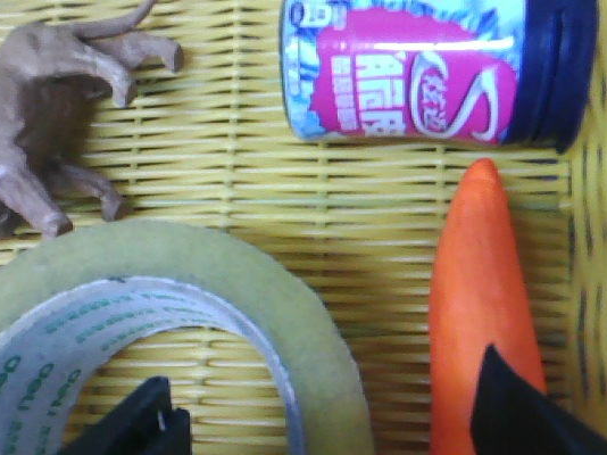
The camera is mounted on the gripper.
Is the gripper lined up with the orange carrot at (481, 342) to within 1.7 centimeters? no
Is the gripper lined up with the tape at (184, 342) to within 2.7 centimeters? no
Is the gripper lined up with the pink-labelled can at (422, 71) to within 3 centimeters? no
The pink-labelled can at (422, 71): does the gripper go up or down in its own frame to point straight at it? It's up.
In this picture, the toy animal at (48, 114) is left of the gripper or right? My answer: left.
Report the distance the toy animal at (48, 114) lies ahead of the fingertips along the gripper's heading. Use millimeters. 84 millimeters forward.
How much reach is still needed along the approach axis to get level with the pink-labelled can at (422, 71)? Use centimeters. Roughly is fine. About 5 centimeters along the axis.
